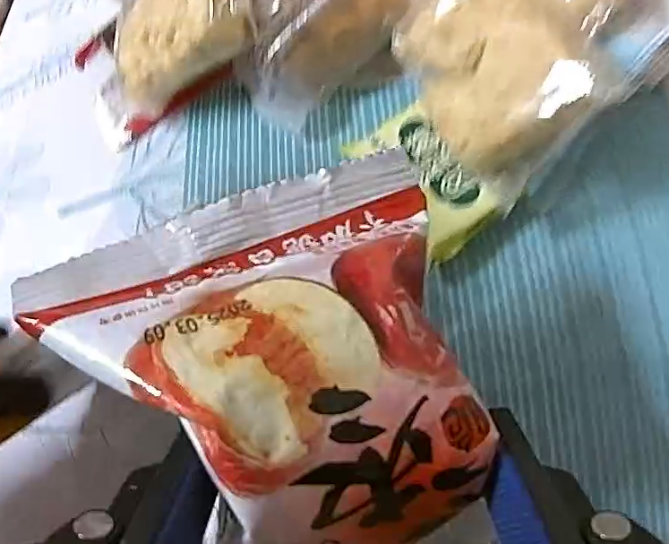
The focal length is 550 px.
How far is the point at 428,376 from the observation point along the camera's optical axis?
0.308 ft

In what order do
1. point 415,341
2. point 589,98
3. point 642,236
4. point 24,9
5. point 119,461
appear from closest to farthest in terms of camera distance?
point 415,341 < point 589,98 < point 642,236 < point 119,461 < point 24,9

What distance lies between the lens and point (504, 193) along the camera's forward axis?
196 mm

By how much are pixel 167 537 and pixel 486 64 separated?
0.173 metres

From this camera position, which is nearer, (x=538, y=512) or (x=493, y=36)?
(x=538, y=512)

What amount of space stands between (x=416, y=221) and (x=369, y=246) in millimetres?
10

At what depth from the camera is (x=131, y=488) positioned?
8.5cm

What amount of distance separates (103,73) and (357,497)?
0.334 meters

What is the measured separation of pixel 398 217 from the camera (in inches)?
3.95

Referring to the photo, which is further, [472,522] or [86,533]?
[472,522]

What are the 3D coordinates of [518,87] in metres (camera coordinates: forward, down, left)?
(0.171, -0.063, -0.062)

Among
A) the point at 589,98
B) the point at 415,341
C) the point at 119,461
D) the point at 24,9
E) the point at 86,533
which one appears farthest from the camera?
the point at 24,9

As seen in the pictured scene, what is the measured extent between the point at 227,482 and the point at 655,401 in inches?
6.68

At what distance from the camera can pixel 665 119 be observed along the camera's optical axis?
0.212m

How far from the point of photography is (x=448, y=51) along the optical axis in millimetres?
190

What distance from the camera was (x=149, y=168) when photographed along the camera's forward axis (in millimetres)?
286

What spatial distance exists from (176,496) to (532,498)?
0.059 meters

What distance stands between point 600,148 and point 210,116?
19.9 centimetres

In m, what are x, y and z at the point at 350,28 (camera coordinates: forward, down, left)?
(0.222, -0.106, -0.007)

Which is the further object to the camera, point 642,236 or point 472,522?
point 642,236

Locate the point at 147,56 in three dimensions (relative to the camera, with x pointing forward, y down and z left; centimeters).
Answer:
(25.0, -10.9, 9.5)

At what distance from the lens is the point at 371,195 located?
0.334ft

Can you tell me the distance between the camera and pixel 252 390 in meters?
0.089
